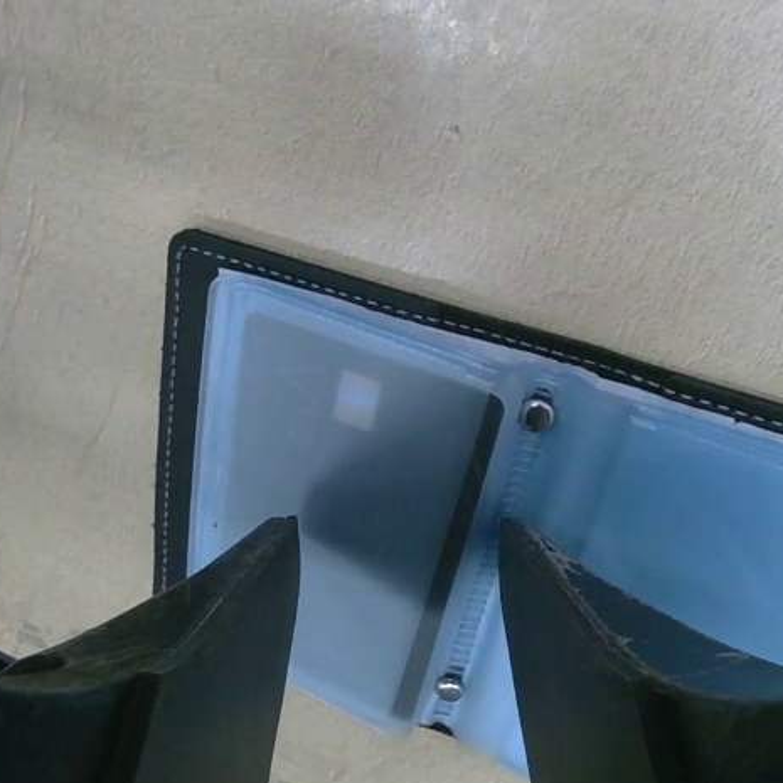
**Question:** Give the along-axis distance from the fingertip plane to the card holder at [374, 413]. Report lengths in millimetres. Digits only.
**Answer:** 16

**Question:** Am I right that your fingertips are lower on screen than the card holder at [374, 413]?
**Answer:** Yes.

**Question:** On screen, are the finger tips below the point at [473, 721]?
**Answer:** No.

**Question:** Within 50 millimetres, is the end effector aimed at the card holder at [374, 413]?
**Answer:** Yes.

